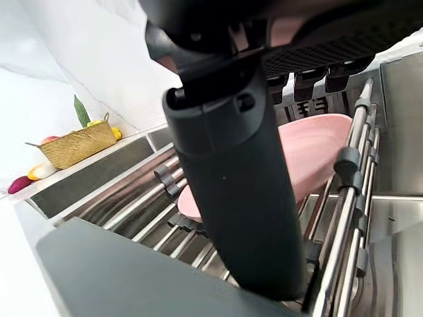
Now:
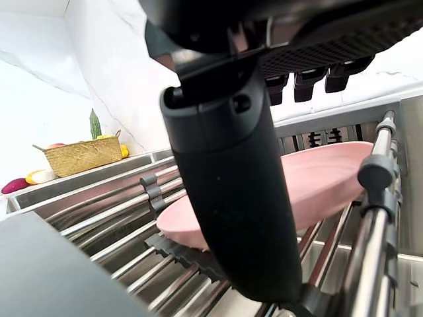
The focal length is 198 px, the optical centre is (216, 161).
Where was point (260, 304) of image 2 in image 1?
hidden
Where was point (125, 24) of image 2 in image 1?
out of view
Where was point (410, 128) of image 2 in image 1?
[390, 88]
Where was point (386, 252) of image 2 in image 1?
[356, 221]
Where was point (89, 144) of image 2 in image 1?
[81, 133]
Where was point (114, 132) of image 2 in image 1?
[101, 116]
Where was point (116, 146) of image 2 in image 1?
[108, 131]
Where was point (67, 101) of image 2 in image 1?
[45, 90]
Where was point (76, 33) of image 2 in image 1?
[37, 12]
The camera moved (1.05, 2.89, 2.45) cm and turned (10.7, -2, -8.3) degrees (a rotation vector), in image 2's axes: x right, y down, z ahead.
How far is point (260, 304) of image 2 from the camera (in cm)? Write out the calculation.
In image 1: hidden, so can't triangulate
Depth: about 13.8 cm
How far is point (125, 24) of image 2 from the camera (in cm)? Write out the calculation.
In image 1: out of view, so can't triangulate
Depth: about 69.1 cm
